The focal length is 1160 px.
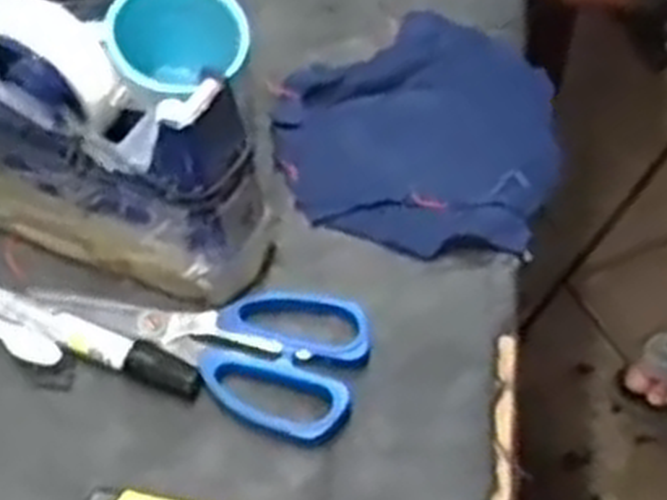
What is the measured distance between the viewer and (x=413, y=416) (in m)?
0.569

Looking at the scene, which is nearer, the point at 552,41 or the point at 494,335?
the point at 494,335

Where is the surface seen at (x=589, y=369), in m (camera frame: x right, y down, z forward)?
(0.329, 0.154, 1.529)

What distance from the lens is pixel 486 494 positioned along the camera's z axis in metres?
0.543

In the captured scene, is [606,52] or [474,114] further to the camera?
[606,52]

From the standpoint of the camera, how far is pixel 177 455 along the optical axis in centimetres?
55.3

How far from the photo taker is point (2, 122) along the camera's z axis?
577 mm

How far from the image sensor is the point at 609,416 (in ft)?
5.006

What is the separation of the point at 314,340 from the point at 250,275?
0.053m

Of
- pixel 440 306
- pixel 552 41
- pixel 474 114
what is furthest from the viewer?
pixel 552 41

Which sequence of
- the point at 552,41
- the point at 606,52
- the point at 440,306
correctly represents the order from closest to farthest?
the point at 440,306, the point at 552,41, the point at 606,52

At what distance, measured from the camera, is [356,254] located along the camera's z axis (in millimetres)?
626

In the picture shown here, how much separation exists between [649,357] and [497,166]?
2.416 feet

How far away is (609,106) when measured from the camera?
170.2 centimetres

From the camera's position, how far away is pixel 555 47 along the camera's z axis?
1290 millimetres

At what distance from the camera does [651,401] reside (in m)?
1.326

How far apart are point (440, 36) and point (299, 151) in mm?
119

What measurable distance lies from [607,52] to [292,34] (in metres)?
0.976

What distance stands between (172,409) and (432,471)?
5.08 inches

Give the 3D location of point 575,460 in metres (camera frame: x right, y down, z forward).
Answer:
(0.299, 0.261, 1.468)

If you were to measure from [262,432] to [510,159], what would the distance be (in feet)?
0.708

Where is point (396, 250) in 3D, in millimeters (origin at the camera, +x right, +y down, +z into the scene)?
(34, 1, 629)
